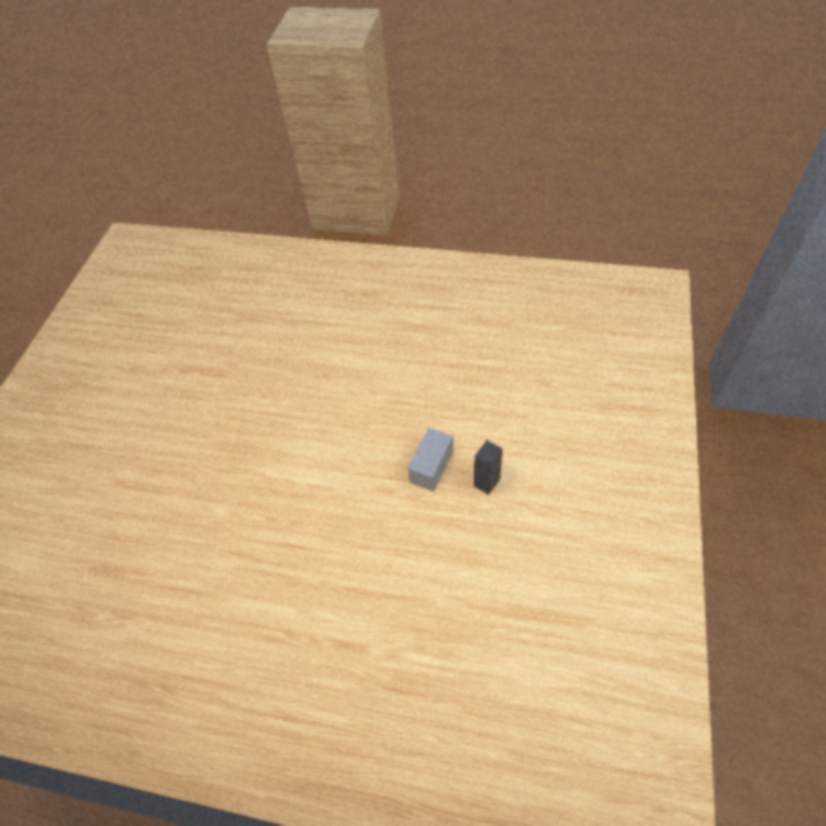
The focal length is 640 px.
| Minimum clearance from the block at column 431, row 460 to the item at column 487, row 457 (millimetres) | 55 mm |
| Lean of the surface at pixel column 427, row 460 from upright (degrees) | 90 deg |
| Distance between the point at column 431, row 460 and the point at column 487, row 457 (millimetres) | 102 mm |
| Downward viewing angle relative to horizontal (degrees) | 56 deg |
